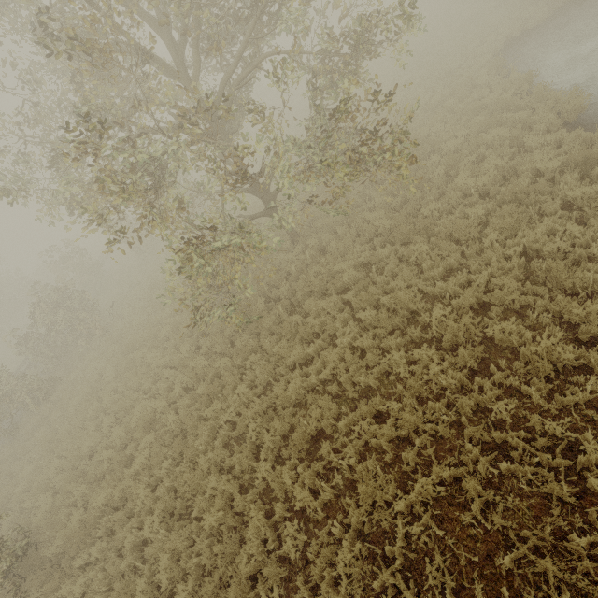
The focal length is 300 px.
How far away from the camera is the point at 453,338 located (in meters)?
6.36

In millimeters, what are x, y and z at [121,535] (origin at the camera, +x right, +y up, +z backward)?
(-4360, -5833, -7363)

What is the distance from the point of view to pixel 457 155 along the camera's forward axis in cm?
977

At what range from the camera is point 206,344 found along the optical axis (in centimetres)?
1050

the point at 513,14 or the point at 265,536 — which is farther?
the point at 513,14

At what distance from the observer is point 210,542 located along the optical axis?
20.6ft

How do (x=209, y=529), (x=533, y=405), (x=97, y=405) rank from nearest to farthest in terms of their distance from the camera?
1. (x=533, y=405)
2. (x=209, y=529)
3. (x=97, y=405)

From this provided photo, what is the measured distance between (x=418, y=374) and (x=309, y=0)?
9.61m

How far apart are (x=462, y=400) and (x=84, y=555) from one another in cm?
982

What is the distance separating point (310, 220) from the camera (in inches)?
520

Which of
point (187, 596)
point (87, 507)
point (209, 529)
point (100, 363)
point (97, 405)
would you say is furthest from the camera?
point (100, 363)

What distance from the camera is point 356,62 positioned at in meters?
10.3

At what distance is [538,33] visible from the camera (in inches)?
548

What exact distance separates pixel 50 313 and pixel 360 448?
1808 centimetres

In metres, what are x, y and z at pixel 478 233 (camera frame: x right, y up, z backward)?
(4.87, 1.78, -8.09)

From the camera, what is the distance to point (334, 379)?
7465 mm

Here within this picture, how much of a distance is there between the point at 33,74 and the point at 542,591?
53.8ft

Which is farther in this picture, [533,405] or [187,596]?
[187,596]

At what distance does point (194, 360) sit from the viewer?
1056cm

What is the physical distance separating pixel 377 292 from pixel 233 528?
6459 mm

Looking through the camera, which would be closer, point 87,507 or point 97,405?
point 87,507

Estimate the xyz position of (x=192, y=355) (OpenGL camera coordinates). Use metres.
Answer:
(-3.73, -1.99, -10.52)
